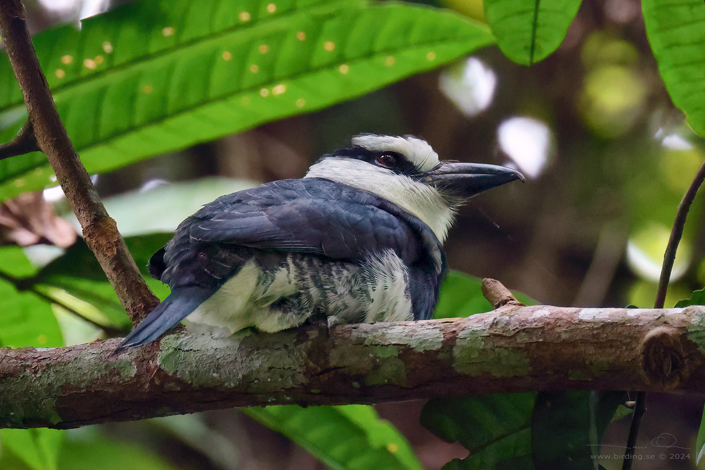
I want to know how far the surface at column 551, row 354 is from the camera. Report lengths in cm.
36.0 cm

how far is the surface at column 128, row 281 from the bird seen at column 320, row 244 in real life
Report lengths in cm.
9.0 cm

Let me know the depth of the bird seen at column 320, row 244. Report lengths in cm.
42.1 cm

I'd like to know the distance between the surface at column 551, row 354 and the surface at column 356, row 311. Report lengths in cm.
10.3 cm

